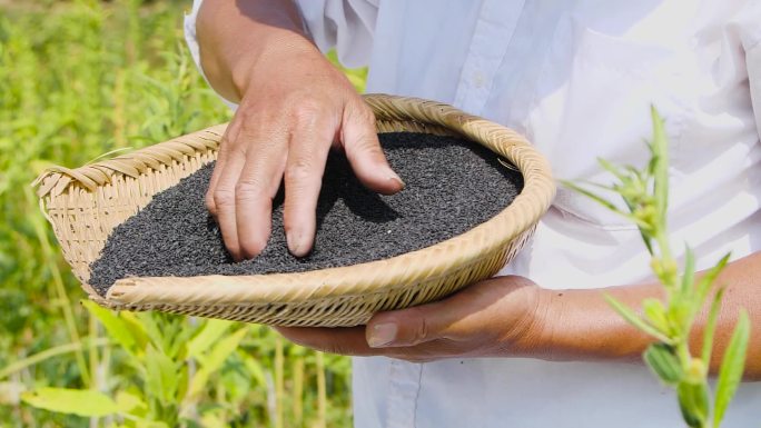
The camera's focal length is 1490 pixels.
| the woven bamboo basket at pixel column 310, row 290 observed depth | 95.5 centimetres |
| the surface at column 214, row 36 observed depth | 128.7 centimetres |
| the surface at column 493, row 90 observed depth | 117.3 centimetres |
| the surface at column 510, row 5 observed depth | 113.7 centimetres |
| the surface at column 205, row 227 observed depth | 119.3 centimetres |
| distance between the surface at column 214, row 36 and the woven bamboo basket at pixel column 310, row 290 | 40.2 centimetres |
